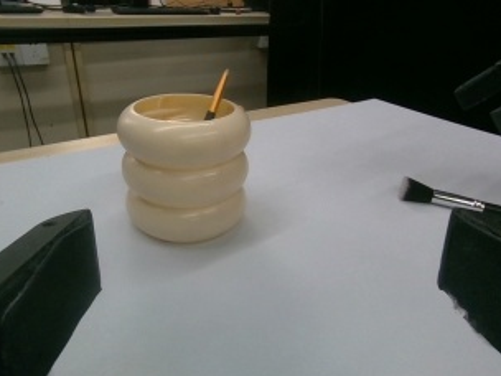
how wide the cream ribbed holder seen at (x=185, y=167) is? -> 9.7 cm
